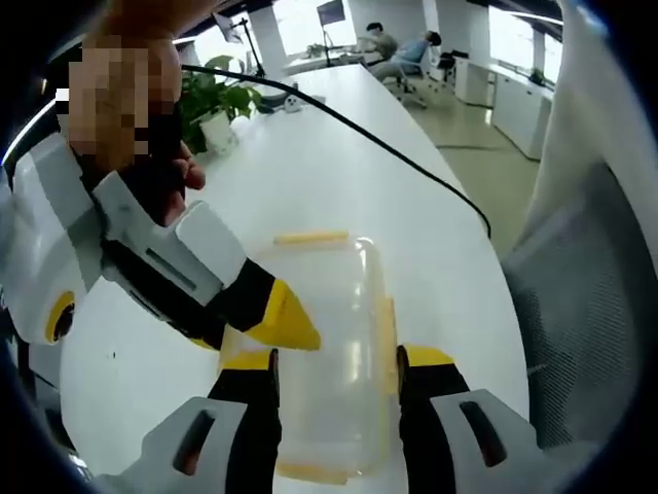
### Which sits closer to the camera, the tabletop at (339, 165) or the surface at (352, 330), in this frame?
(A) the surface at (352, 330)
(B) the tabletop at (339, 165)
A

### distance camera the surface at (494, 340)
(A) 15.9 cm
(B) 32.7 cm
A

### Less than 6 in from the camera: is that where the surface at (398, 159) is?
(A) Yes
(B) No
B

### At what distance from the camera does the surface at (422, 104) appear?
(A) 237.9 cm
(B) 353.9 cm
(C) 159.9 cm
A

